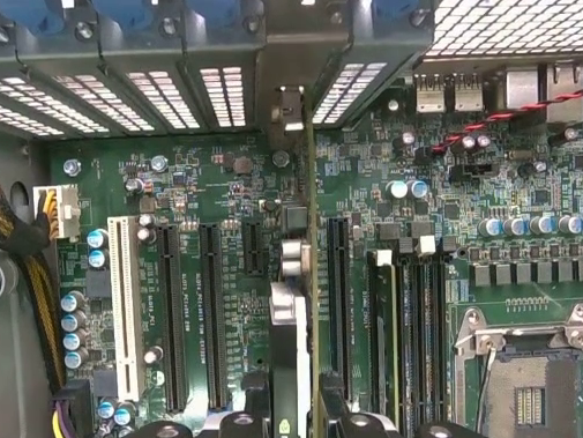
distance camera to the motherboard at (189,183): 22cm
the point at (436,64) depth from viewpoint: 19cm
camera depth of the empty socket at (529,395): 23cm
